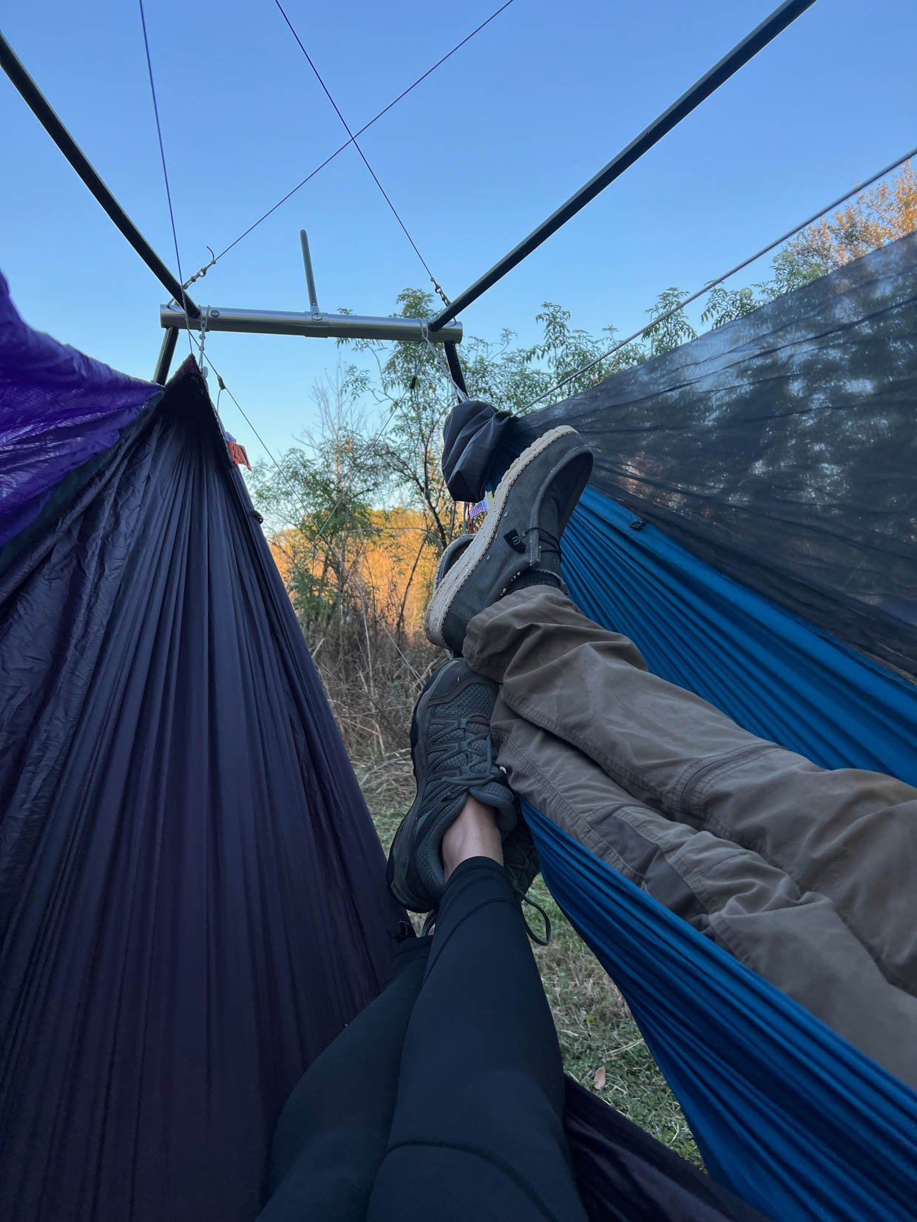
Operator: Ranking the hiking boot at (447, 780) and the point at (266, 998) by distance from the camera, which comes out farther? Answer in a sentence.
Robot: Ranking the hiking boot at (447, 780) and the point at (266, 998) by depth, the farther comes out as the hiking boot at (447, 780).
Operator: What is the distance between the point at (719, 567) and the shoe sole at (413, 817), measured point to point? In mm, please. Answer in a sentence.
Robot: distance from the point at (719, 567) to the shoe sole at (413, 817) is roughly 419 millimeters
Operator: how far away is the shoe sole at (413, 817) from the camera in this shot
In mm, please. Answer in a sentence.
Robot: The camera sees the shoe sole at (413, 817) at a depth of 785 millimeters.
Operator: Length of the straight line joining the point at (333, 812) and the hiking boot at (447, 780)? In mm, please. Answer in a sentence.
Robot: The 3D distance between the point at (333, 812) and the hiking boot at (447, 780) comes to 139 millimeters.
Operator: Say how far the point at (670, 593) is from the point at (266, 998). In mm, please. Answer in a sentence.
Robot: The point at (670, 593) and the point at (266, 998) sit about 583 millimeters from each other.
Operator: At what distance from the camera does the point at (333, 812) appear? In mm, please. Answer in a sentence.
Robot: The range from the camera to the point at (333, 812) is 826 millimeters.
